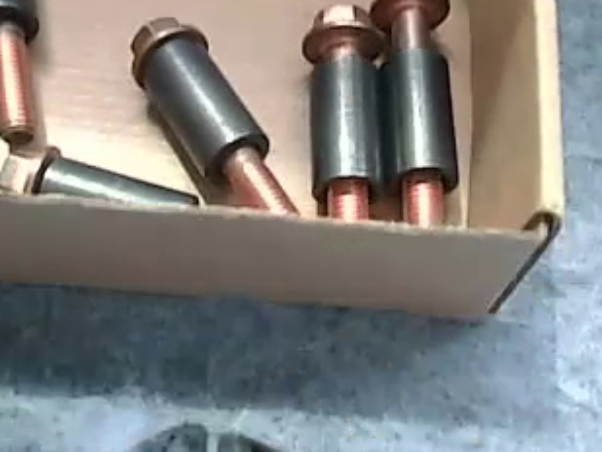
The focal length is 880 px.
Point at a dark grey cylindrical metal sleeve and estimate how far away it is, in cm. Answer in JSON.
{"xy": [188, 88], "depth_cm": 20.9}
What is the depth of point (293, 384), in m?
0.203
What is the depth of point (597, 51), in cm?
24.2
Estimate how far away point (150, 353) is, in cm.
20.4
